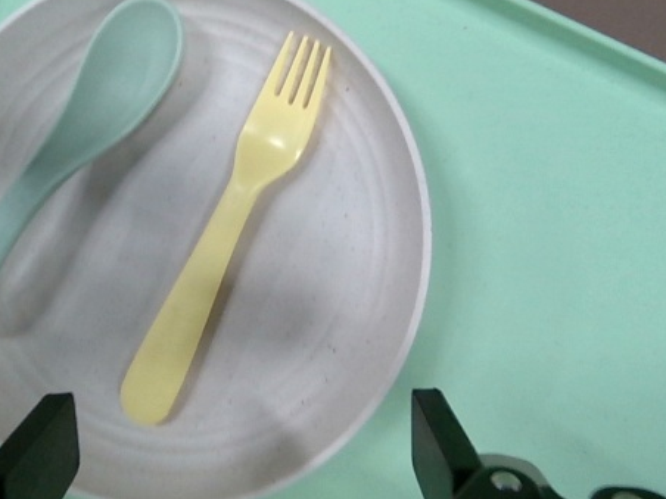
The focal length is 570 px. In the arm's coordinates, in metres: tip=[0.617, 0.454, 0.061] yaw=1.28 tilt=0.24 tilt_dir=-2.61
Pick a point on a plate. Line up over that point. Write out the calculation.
Plate: pixel (324, 359)
Where the gripper would land: (280, 360)
Gap right in the picture ≈ 0.016 m
Gap up in the picture ≈ 0.001 m
Picture right, in the arm's axes = (cos(yaw), sin(yaw)) = (cos(1.28), sin(1.28)) = (0.287, 0.958)
Picture up, in the arm's axes = (-sin(yaw), cos(yaw)) = (-0.958, 0.287)
Move = gap right × picture right + gap up × picture up = 0.016 × (0.287, 0.958) + 0.001 × (-0.958, 0.287) = (0.004, 0.016) m
Goal = tip + move = (0.617, 0.454) + (0.004, 0.016) = (0.621, 0.470) m
Length of the move = √(0.004² + 0.016²) = 0.016 m
Lined up already (within 0.02 m)? 0.016 < 0.02, so yes
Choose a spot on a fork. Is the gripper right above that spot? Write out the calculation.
Fork: pixel (229, 227)
Where the gripper would land: (280, 360)
Gap right in the picture ≈ -0.017 m
Gap up in the picture ≈ 0.051 m
Picture right, in the arm's axes = (cos(yaw), sin(yaw)) = (cos(1.28), sin(1.28)) = (0.287, 0.958)
Picture up, in the arm's axes = (-sin(yaw), cos(yaw)) = (-0.958, 0.287)
Move = gap right × picture right + gap up × picture up = -0.017 × (0.287, 0.958) + 0.051 × (-0.958, 0.287) = (-0.054, -0.002) m
Goal = tip + move = (0.617, 0.454) + (-0.054, -0.002) = (0.563, 0.452) m
Length of the move = √((-0.054)² + (-0.002)²) = 0.054 m
Lined up (within 0.02 m)? 0.054 ≥ 0.02, so no
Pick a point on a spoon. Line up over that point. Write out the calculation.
Spoon: pixel (58, 158)
Where the gripper would land: (280, 360)
Gap right in the picture ≈ -0.079 m
Gap up in the picture ≈ 0.078 m
Picture right, in the arm's axes = (cos(yaw), sin(yaw)) = (cos(1.28), sin(1.28)) = (0.287, 0.958)
Picture up, in the arm's axes = (-sin(yaw), cos(yaw)) = (-0.958, 0.287)
Move = gap right × picture right + gap up × picture up = -0.079 × (0.287, 0.958) + 0.078 × (-0.958, 0.287) = (-0.097, -0.053) m
Goal = tip + move = (0.617, 0.454) + (-0.097, -0.053) = (0.520, 0.401) m
Length of the move = √((-0.097)² + (-0.053)²) = 0.111 m
Lined up already (within 0.02 m)? 0.111 ≥ 0.02, so no
